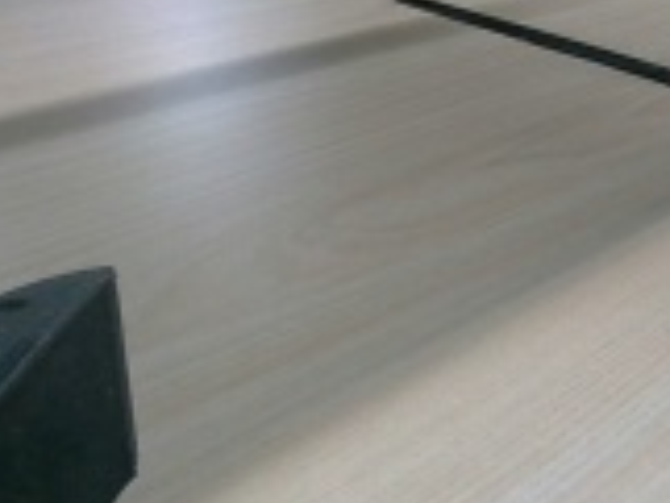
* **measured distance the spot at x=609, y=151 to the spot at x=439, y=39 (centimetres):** 15.6
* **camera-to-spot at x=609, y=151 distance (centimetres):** 33.3
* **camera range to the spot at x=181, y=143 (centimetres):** 34.7
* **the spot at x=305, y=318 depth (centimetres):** 24.3
